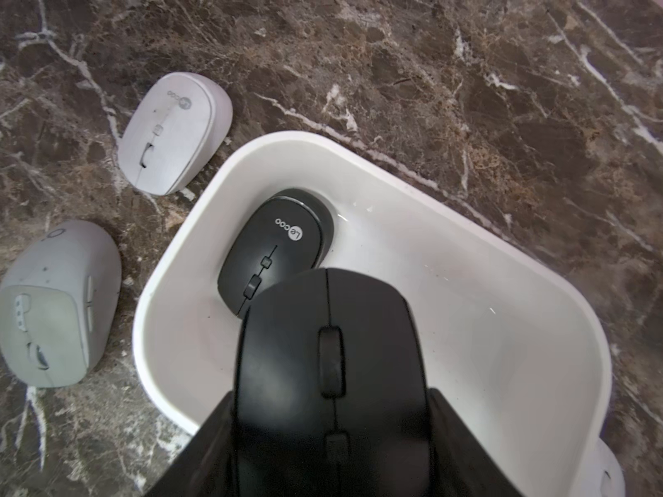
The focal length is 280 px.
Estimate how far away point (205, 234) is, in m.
0.169
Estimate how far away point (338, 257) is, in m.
0.221
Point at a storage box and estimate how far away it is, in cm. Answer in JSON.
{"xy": [429, 257], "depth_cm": 20.9}
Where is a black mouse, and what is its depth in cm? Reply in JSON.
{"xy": [330, 343], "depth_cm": 7.5}
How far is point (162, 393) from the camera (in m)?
0.141
